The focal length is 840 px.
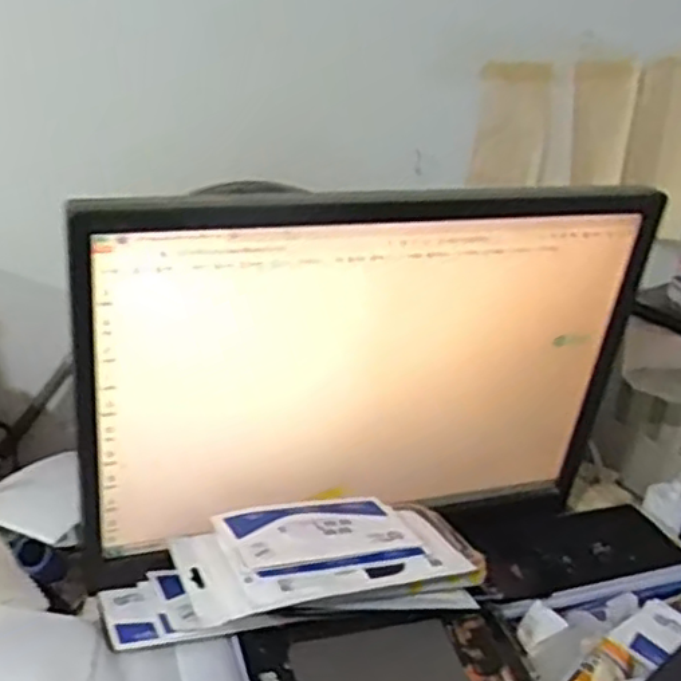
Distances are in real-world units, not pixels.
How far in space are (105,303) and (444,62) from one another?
0.465 metres

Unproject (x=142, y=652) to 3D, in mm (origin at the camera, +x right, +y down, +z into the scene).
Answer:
(-137, 216, 559)

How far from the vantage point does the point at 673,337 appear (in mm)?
901

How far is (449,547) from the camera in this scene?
2.070ft

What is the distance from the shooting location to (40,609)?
576mm

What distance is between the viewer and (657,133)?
896mm

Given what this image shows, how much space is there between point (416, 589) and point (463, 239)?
0.252m

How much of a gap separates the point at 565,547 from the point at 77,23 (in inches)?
29.31

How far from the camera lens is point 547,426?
0.765m

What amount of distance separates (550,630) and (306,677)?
209 millimetres

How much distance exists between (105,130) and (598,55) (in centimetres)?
54.4

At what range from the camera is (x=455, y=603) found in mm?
623

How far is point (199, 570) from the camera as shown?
578mm

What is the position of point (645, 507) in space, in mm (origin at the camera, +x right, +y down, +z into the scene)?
(288, 160, 817)

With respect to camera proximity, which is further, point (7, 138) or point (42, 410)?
point (7, 138)

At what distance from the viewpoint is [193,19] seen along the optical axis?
959 mm

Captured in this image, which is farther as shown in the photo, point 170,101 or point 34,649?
point 170,101

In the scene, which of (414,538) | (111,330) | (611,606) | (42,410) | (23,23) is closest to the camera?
(111,330)

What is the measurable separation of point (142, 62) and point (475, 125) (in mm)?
395

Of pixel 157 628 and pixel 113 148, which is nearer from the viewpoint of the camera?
pixel 157 628

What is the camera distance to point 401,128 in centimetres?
87.0

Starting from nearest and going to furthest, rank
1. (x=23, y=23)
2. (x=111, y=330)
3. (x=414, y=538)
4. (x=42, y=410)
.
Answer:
(x=111, y=330) → (x=414, y=538) → (x=42, y=410) → (x=23, y=23)

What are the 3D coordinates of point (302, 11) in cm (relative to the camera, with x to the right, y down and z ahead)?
(-4.2, -33.7, 90.6)
